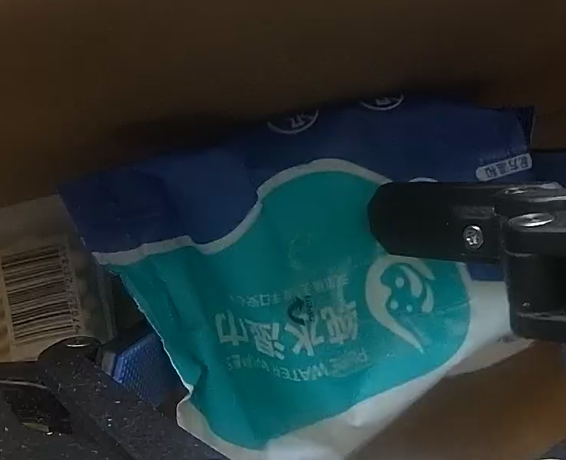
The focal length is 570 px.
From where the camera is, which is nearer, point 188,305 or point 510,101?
point 188,305

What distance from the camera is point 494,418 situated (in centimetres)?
18.4

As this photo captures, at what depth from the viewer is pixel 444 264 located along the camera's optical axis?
0.497 feet

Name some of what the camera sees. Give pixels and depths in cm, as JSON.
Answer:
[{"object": "brown cardboard box", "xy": [226, 29], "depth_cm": 10.9}, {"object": "barcode", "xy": [40, 295], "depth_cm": 14.9}]

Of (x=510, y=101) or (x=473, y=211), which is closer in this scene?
(x=473, y=211)

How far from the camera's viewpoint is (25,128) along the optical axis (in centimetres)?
12.2

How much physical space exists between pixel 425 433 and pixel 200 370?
0.084m

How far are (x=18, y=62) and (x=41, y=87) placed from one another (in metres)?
0.011

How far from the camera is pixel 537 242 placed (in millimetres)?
84

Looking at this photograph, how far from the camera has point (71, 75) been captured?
0.356 feet

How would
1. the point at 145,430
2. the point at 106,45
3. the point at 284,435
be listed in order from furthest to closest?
the point at 284,435 → the point at 106,45 → the point at 145,430

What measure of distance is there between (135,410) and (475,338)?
9.8 centimetres

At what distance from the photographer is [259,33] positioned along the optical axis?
11.4cm

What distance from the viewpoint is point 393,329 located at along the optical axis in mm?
146

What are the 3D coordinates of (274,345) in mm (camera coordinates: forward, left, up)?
(139, 2, -28)

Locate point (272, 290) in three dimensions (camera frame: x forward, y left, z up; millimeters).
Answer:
(141, 3, -15)

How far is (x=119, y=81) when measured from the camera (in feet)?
0.381
